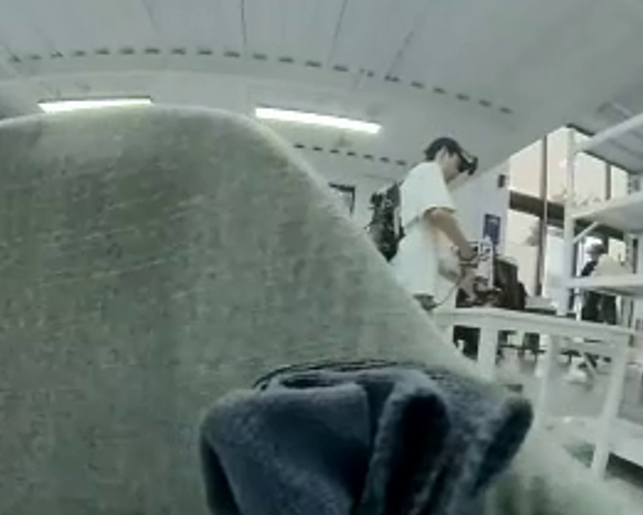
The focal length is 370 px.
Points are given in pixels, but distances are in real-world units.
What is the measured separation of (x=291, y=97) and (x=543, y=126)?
254.9 cm

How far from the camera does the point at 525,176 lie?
568.0 cm

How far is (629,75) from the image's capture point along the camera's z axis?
2.471m

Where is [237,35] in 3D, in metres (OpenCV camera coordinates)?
(-0.708, -1.872, 3.041)

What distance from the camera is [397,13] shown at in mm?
2613

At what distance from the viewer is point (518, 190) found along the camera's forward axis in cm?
569.0

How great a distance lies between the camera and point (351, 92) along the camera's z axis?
3.456 m

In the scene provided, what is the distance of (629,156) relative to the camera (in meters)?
1.919

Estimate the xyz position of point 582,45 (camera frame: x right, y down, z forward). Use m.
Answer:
(1.896, -1.736, 2.387)

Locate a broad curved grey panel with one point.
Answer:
(28,328)

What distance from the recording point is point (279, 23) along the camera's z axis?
286.7 cm

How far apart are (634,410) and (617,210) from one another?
1292mm

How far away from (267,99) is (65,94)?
227.1 centimetres

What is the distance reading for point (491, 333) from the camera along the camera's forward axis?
132.7cm
